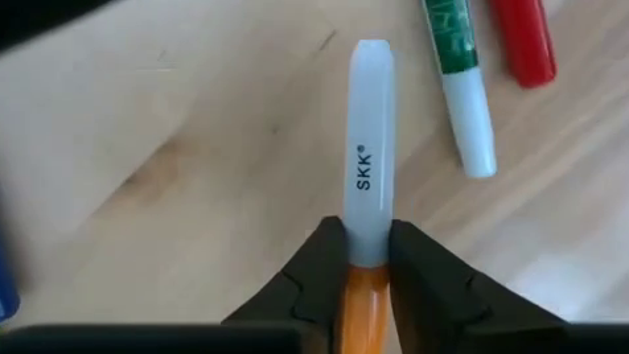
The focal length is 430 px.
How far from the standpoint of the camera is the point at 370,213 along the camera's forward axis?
0.096 m

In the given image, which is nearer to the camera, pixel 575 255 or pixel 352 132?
pixel 352 132

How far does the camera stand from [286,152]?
0.115 metres

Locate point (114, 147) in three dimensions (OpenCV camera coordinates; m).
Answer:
(-0.052, -0.008, 0.112)

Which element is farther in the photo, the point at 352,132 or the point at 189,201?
the point at 189,201

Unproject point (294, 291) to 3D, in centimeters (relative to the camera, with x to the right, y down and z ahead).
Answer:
(-0.3, 1.8, 6.8)

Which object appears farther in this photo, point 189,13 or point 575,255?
point 575,255

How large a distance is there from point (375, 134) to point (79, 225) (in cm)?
8.3

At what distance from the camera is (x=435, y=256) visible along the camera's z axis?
83mm

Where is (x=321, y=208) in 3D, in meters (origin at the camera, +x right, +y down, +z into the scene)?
(0.002, 0.009, 0.121)

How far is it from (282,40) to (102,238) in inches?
2.86

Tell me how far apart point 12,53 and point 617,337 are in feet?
0.413

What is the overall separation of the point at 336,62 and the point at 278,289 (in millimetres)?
63

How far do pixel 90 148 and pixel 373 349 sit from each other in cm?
8.7

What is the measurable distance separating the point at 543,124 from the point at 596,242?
0.045m

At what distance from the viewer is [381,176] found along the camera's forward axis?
95 mm

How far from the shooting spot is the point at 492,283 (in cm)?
7.1

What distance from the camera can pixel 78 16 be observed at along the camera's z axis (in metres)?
0.101

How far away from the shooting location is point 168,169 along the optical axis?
11.5cm

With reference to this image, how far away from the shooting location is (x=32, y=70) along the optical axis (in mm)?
104

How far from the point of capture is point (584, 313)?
5.54 inches
